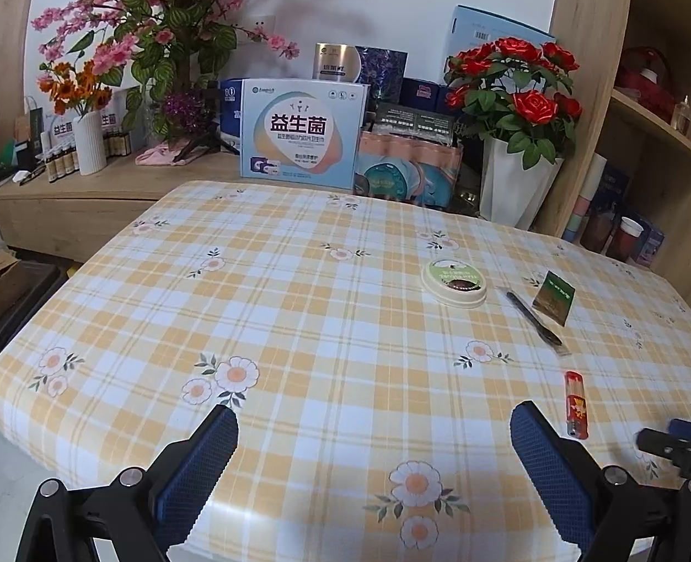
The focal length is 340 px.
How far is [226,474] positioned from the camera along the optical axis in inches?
7.99

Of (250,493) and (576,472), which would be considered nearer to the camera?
(576,472)

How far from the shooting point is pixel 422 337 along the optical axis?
0.340 meters

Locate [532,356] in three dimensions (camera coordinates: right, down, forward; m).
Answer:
(0.207, 0.082, 0.330)

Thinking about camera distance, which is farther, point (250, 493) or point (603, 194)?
point (603, 194)

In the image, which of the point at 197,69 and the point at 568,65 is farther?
the point at 197,69

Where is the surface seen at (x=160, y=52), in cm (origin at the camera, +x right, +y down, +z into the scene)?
(-51.6, -63.4, 67.0)

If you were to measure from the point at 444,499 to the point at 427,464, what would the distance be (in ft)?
0.103

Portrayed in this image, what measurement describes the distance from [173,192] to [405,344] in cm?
54.0

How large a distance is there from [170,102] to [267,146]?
401 millimetres

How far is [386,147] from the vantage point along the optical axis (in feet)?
1.985

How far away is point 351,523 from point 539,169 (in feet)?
2.154

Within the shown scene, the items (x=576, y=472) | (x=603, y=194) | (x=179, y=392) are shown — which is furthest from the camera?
(x=603, y=194)

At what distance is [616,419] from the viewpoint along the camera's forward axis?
0.257 metres

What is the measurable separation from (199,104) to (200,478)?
1.006 meters

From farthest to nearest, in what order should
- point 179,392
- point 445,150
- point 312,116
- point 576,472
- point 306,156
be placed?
point 306,156 > point 312,116 > point 445,150 > point 179,392 > point 576,472

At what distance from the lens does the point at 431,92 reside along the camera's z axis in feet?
2.428

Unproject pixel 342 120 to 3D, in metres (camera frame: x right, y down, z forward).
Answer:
(-0.012, -0.333, 0.652)

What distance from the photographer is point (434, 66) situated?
776mm

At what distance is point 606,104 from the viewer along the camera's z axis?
0.437m

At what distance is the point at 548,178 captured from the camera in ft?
1.914

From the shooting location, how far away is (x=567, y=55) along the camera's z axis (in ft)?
1.407

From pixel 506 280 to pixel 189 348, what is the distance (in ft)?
1.362
